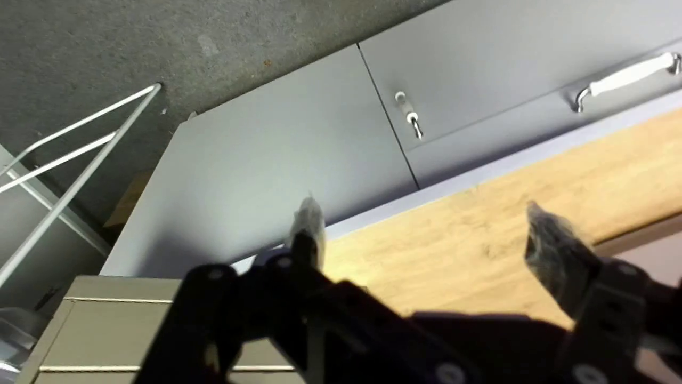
**Question:** Find the depth of the base cupboard at x=314, y=139. (in millimetres) Reply in plain English.
**Answer:** About 806 mm from the camera.

**Question:** Which one's nearer, the spot at pixel x=130, y=162 or the spot at pixel x=404, y=333? Reply in plain English.
**Answer:** The spot at pixel x=404, y=333 is the nearer one.

**Question:** i need the depth for the spot at pixel x=173, y=258
(in millimetres) Reply in plain English.
**Answer:** Close to 682 mm.

**Question:** What's the depth to the spot at pixel x=656, y=252 (millimetres)? Reply in plain English.
**Answer:** Estimated at 534 mm.

**Question:** Which is nearer to us in this shot, the spot at pixel x=55, y=105 or the spot at pixel x=210, y=359? Reply in plain English.
**Answer:** Closer: the spot at pixel x=210, y=359

**Question:** Checking: how far is the spot at pixel x=59, y=149 from my camera right now (millimetres)? Reply in plain English.
**Answer:** Estimated at 1359 mm.

**Question:** In three-dimensional space, how far apart are the spot at pixel x=210, y=359 and the base cupboard at x=314, y=139 (millimetres)? Reply in plain English.
**Answer:** It's about 741 mm.

